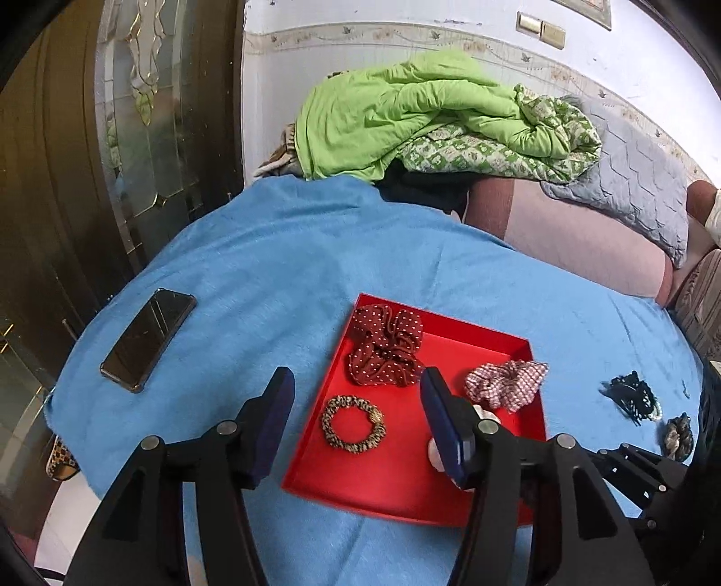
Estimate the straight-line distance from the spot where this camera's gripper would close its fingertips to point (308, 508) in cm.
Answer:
15.0

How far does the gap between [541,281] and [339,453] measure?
20.66 inches

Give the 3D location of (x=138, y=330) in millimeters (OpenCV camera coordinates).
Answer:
(-284, 38, 273)

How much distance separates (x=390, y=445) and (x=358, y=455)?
0.032 metres

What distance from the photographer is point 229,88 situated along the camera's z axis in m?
0.705

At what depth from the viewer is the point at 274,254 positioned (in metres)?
0.429

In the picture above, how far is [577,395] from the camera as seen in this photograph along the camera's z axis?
285mm

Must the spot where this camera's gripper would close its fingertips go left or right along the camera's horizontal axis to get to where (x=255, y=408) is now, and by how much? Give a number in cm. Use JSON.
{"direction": "left", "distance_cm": 3.5}

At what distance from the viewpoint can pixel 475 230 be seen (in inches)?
23.43

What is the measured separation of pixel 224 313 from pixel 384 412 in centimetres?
23.1

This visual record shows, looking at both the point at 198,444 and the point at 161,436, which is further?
the point at 161,436

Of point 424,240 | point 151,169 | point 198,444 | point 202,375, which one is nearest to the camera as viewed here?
point 198,444

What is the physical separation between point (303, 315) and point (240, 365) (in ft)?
0.338

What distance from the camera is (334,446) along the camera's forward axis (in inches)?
8.61

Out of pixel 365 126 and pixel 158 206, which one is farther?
pixel 158 206

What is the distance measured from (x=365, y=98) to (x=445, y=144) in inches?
9.19

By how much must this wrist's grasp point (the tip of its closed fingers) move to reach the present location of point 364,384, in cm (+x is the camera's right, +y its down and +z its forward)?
(0.6, 4.8, 13.8)

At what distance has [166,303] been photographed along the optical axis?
31.5 centimetres

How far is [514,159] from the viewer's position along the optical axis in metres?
0.526

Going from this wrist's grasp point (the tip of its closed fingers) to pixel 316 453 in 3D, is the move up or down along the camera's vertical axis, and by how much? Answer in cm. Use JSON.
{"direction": "down", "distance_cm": 9.7}

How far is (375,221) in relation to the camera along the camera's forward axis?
54.9 centimetres

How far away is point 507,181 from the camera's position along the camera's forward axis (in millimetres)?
570

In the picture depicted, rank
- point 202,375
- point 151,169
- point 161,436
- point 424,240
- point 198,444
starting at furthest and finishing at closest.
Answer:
1. point 151,169
2. point 424,240
3. point 202,375
4. point 161,436
5. point 198,444

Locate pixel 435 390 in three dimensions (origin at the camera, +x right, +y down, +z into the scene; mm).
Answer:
(29, 33, 98)

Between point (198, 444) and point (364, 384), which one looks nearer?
point (198, 444)

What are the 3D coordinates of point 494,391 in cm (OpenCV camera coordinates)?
(13.7, 9.0, 24.6)

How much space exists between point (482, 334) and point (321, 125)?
63.5 cm
